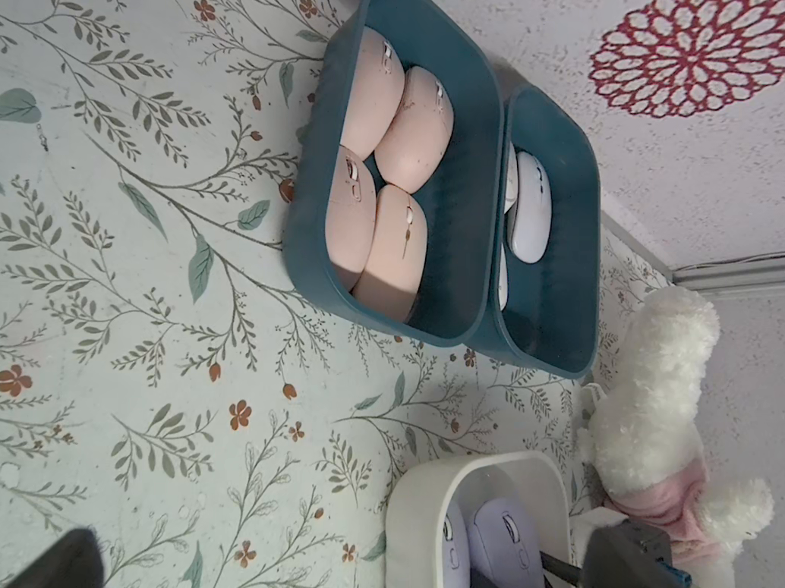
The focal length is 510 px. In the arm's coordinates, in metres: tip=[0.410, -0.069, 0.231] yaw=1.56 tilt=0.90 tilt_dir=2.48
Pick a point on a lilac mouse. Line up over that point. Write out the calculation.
Lilac mouse: at (503, 530)
Spot straight below the gripper: (92, 439)
Gap right in the picture ≈ 0.297 m
Gap up in the picture ≈ -0.082 m
Picture right, in the arm's axes = (cos(yaw), sin(yaw)) = (cos(1.56), sin(1.56)) = (0.011, 1.000)
Picture up, in the arm's axes = (-sin(yaw), cos(yaw)) = (-1.000, 0.011)
Move = gap right × picture right + gap up × picture up = 0.297 × (0.011, 1.000) + (-0.082) × (-1.000, 0.011) = (0.085, 0.296) m
Target = tip + move = (0.410, -0.069) + (0.085, 0.296) = (0.495, 0.227) m
Length of the move = √(0.085² + 0.296²) = 0.308 m
Lined up before moving (within 0.02 m)? 0.308 ≥ 0.02, so no
